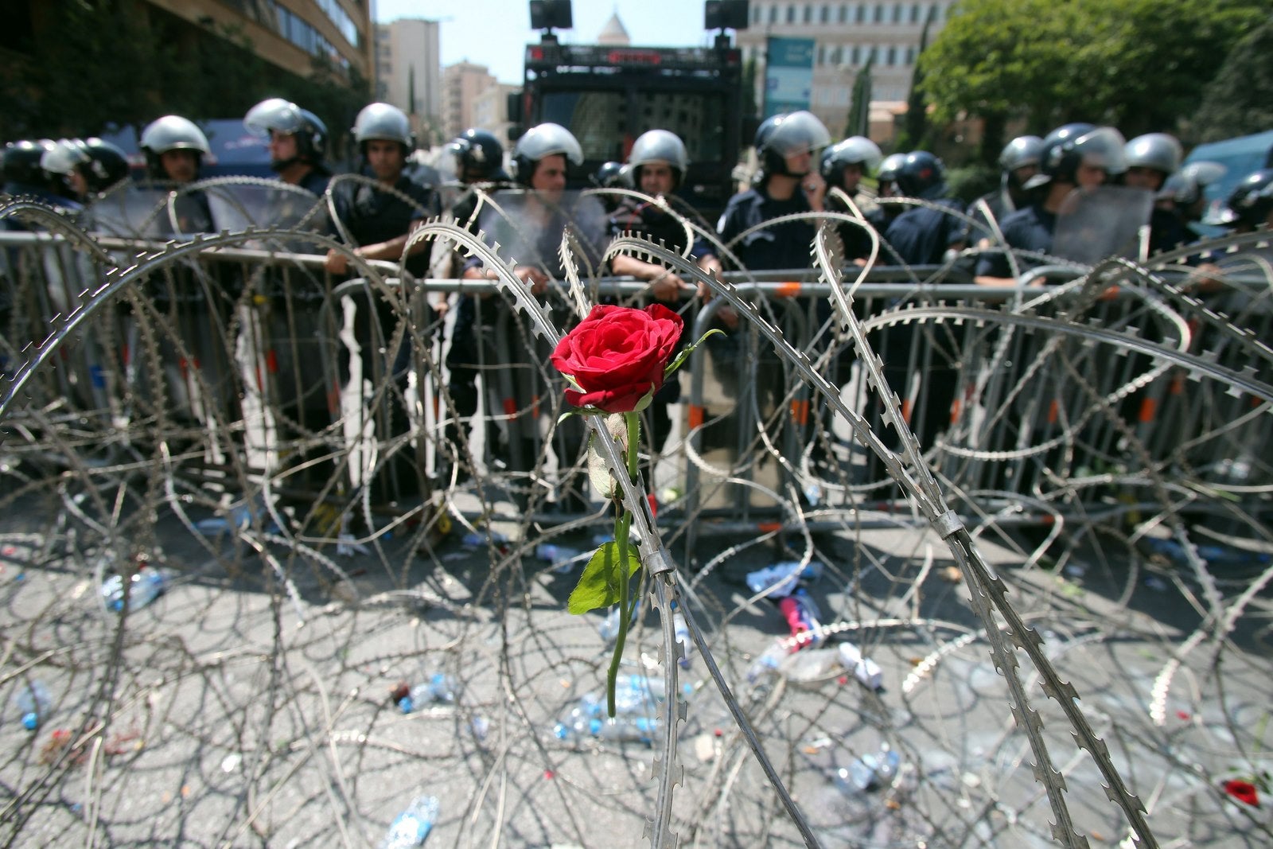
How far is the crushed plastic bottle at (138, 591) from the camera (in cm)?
312.7
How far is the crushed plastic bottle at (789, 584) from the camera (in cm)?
341.8
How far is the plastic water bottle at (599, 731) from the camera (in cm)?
241.0
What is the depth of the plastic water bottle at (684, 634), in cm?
292.4
